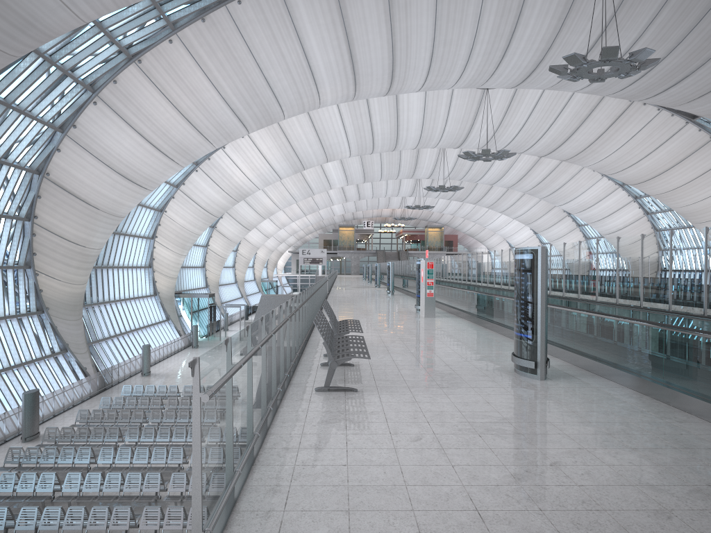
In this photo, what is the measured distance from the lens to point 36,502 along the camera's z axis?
16952 millimetres

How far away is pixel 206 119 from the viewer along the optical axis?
3005cm

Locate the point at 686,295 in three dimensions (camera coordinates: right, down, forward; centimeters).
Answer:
(520, 45, 968)

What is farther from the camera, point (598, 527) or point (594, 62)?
point (594, 62)

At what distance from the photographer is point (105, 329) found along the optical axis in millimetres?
37251

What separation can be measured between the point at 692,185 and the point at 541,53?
1019 inches

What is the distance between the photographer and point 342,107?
44.2 meters

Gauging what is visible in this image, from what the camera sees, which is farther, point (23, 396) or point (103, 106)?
point (103, 106)

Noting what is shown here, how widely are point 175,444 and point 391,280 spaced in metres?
16.7

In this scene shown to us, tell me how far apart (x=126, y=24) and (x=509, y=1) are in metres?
16.0

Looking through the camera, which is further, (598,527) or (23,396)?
(23,396)

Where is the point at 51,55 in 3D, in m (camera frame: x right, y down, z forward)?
(-11.06, -7.67, 22.41)

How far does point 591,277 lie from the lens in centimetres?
1336

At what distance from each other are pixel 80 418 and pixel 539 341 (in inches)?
842

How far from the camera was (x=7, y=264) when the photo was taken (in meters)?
27.9

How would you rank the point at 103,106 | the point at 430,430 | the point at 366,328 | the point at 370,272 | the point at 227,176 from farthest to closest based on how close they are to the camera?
the point at 370,272, the point at 227,176, the point at 103,106, the point at 366,328, the point at 430,430

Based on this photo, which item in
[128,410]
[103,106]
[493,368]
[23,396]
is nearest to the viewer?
[493,368]

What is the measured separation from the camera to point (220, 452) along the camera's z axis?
13.5 feet

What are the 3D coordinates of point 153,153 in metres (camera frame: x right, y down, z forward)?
(-9.95, -5.55, 30.27)

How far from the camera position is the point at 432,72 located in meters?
31.9

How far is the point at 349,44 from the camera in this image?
28325 millimetres

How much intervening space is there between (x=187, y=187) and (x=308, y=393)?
134 feet

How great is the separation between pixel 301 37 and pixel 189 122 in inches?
270
